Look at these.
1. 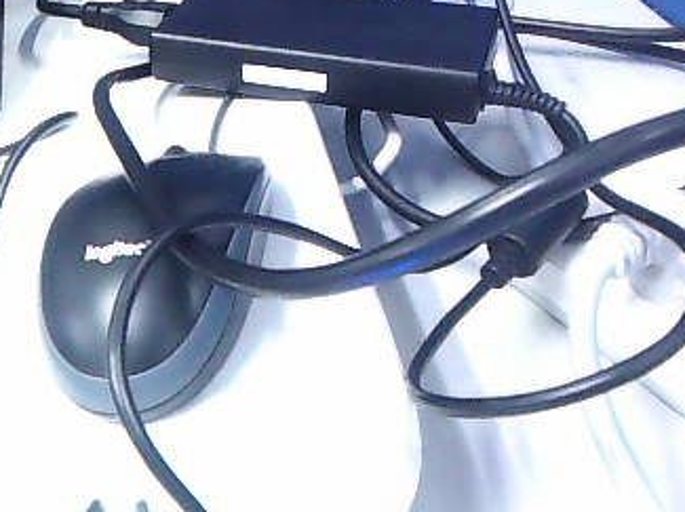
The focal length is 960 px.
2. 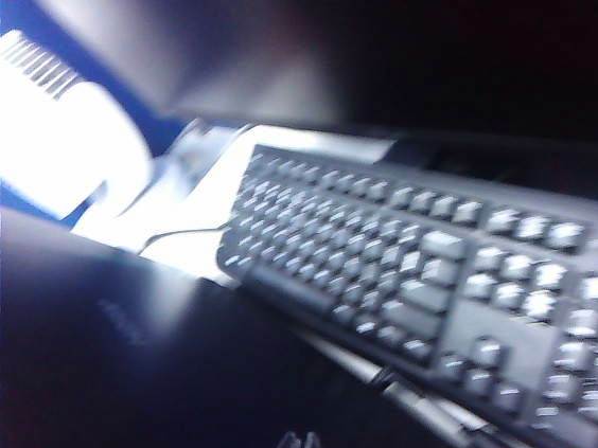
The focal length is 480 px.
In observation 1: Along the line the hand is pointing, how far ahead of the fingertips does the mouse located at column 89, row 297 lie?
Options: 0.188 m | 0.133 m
0.133 m
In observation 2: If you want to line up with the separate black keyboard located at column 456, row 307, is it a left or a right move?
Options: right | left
right
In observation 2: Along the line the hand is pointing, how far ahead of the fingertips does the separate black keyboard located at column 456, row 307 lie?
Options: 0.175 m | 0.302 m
0.175 m
